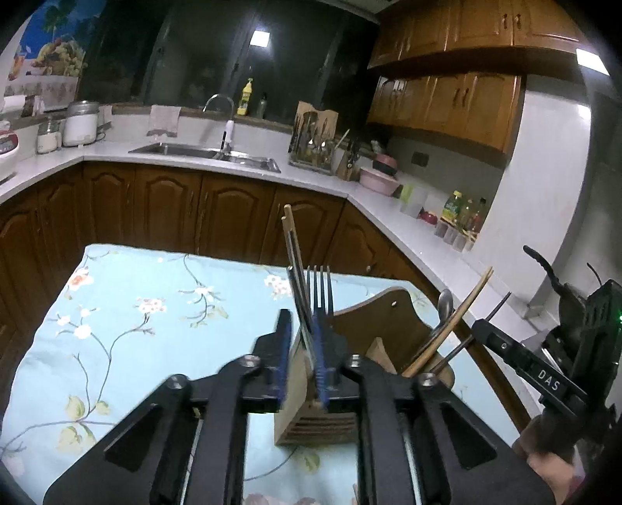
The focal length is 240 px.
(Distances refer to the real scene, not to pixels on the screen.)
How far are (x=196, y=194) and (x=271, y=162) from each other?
21.04 inches

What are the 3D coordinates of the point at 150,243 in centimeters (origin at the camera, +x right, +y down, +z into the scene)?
(-79.6, -6.4, 110.7)

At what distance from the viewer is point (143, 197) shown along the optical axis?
3.200ft

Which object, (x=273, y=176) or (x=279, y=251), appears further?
(x=279, y=251)

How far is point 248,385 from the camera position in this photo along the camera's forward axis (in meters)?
0.072

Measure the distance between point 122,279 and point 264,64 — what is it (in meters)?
1.717

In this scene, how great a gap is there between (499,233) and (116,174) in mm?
1672

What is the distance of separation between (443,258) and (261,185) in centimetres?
83.8

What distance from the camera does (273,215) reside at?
1176 mm

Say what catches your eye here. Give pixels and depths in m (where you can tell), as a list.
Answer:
- counter (147,158): 0.888 m
- wooden utensil holder (311,411): 0.149 m
- fork (322,301)
- spoon (445,303): 0.211 m

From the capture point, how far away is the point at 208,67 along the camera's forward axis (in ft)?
4.055

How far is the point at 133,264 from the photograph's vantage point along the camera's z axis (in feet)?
1.206

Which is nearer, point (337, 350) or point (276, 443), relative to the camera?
point (337, 350)

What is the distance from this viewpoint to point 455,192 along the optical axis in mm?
1030

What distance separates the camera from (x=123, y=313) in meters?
0.275

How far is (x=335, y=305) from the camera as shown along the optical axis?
44.1 cm

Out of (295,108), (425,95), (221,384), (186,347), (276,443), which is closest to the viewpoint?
(221,384)

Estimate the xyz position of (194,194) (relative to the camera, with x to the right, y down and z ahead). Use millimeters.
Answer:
(-498, -287, 1038)
